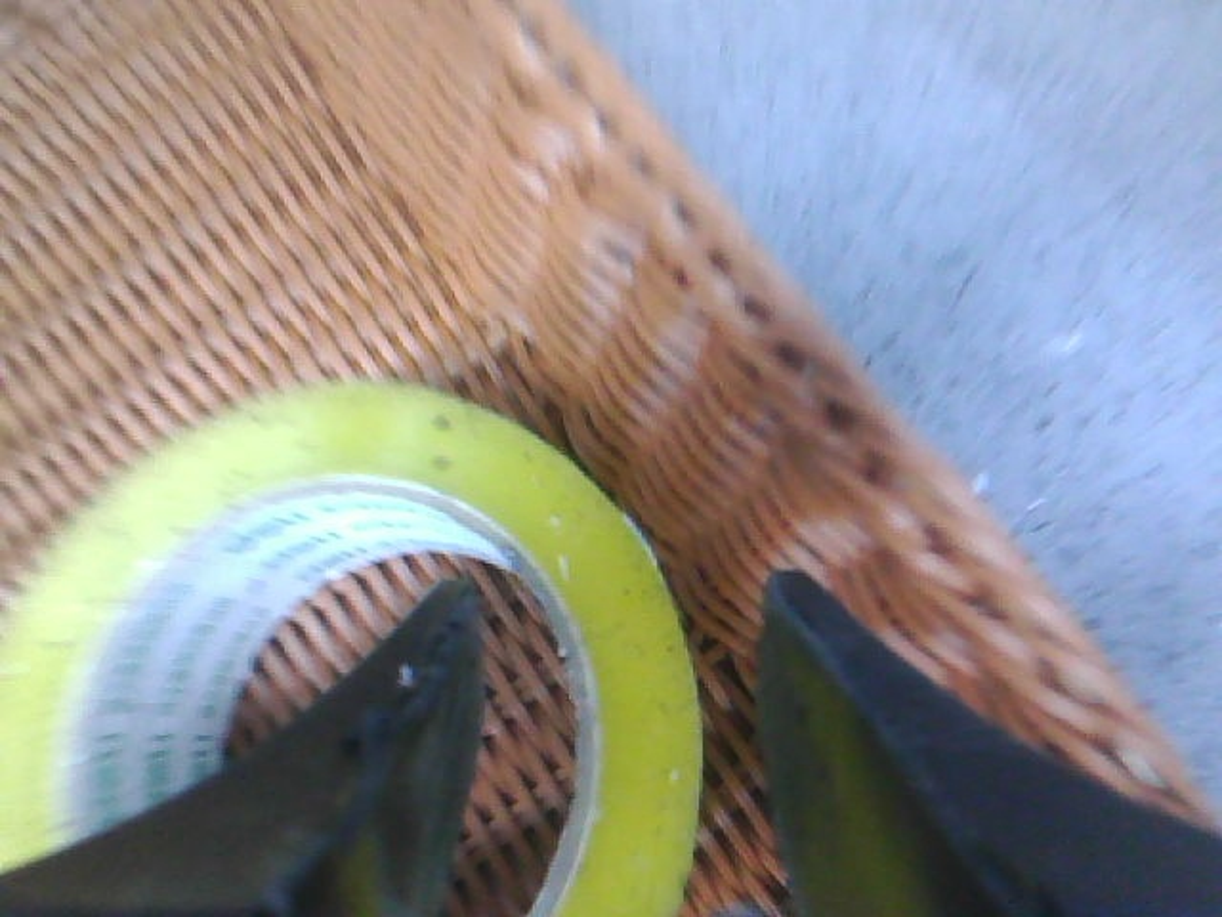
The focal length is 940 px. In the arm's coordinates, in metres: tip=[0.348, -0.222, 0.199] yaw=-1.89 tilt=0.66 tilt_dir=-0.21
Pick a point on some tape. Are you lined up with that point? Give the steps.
Tape: at (149, 610)
Where the gripper would land if lowered straight down: (615, 691)
Gap right in the picture ≈ -0.072 m
Gap up in the picture ≈ 0.011 m
Picture right, in the arm's axes = (cos(yaw), sin(yaw)) = (cos(-1.89), sin(-1.89)) = (-0.314, -0.949)
Picture up, in the arm's axes = (-sin(yaw), cos(yaw)) = (0.949, -0.314)
Move = gap right × picture right + gap up × picture up = -0.072 × (-0.314, -0.949) + 0.011 × (0.949, -0.314) = (0.033, 0.065) m
Goal = tip + move = (0.348, -0.222) + (0.033, 0.065) = (0.381, -0.157) m
Distance to move = √(0.033² + 0.065²) = 0.073 m
Lined up (within 0.02 m)? 0.073 ≥ 0.02, so no
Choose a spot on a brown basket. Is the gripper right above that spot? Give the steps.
Brown basket: at (260, 195)
Where the gripper would land if lowered straight down: (615, 691)
Gap right in the picture ≈ -0.085 m
Gap up in the picture ≈ 0.109 m
Picture right, in the arm's axes = (cos(yaw), sin(yaw)) = (cos(-1.89), sin(-1.89)) = (-0.314, -0.949)
Picture up, in the arm's axes = (-sin(yaw), cos(yaw)) = (0.949, -0.314)
Move = gap right × picture right + gap up × picture up = -0.085 × (-0.314, -0.949) + 0.109 × (0.949, -0.314) = (0.130, 0.046) m
Goal = tip + move = (0.348, -0.222) + (0.130, 0.046) = (0.478, -0.176) m
Distance to move = √(0.130² + 0.046²) = 0.138 m
Lined up (within 0.02 m)? 0.138 ≥ 0.02, so no
